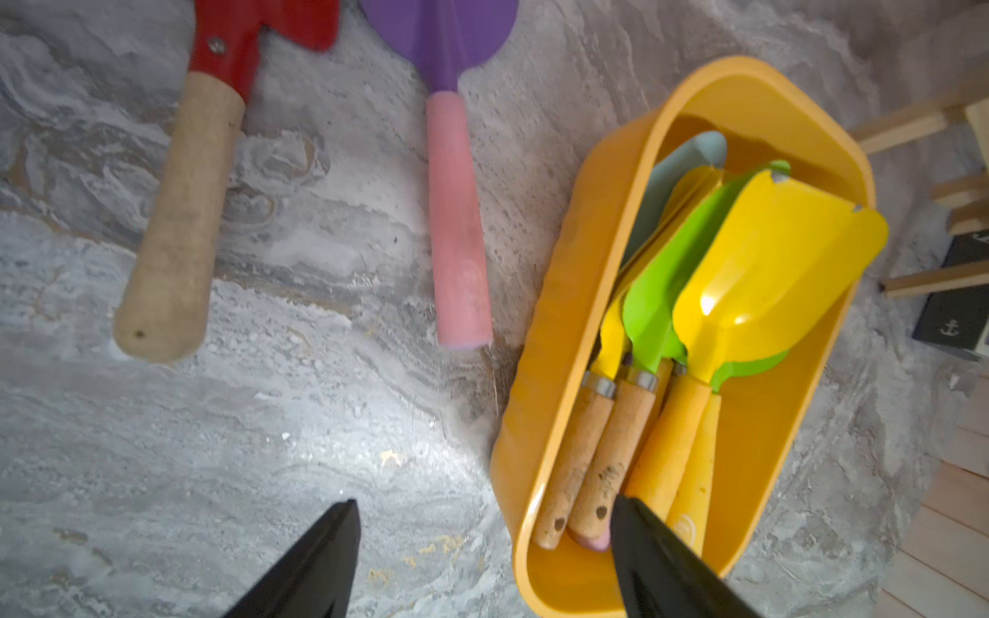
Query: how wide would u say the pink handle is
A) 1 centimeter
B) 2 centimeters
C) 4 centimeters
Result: B)
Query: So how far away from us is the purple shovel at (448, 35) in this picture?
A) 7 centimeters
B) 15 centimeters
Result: B)
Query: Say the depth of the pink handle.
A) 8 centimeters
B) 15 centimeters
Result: B)
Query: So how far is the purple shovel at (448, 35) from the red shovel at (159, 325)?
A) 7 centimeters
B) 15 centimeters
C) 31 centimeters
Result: B)
